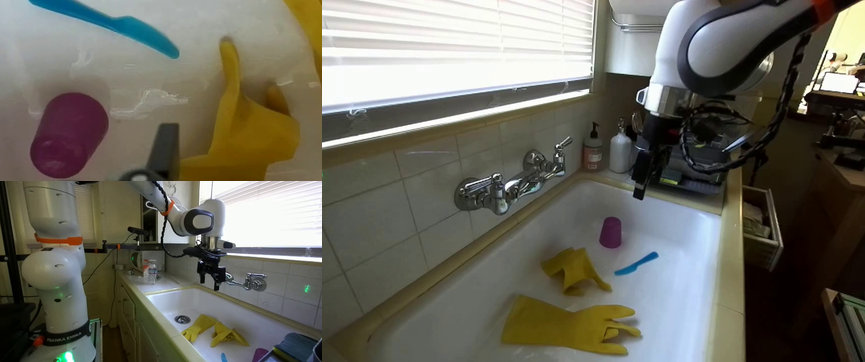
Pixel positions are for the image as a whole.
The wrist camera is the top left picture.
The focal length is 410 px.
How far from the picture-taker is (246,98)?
1.507ft

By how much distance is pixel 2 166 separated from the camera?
1.647 feet

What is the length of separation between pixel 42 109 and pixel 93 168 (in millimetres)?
96

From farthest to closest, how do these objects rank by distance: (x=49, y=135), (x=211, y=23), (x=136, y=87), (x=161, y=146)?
(x=136, y=87) > (x=211, y=23) > (x=49, y=135) > (x=161, y=146)

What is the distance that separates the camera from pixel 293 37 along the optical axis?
465mm

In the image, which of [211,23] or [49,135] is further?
[211,23]

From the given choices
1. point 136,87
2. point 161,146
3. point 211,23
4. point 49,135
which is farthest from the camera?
point 136,87

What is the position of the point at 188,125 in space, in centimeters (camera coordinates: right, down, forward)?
(3.5, 4.3, 51.0)

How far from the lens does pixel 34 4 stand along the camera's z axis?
1.501 ft

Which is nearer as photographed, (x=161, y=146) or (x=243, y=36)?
(x=161, y=146)

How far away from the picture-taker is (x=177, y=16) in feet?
1.510

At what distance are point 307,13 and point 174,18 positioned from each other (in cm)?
14.4

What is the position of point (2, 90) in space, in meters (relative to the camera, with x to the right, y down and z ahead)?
(-0.179, 0.000, 0.496)

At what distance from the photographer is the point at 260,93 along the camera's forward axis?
0.493 metres

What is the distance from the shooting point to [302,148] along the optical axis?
0.517 m

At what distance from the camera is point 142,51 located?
0.477 m

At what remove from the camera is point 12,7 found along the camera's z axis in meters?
0.461

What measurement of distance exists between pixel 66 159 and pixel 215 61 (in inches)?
7.73

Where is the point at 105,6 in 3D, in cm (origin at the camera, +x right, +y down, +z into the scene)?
(-5.9, -9.1, 45.8)

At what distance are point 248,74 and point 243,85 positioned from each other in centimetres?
1.5

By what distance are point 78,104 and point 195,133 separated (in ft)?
0.474

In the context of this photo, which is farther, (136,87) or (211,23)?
(136,87)

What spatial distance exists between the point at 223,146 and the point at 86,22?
202 mm
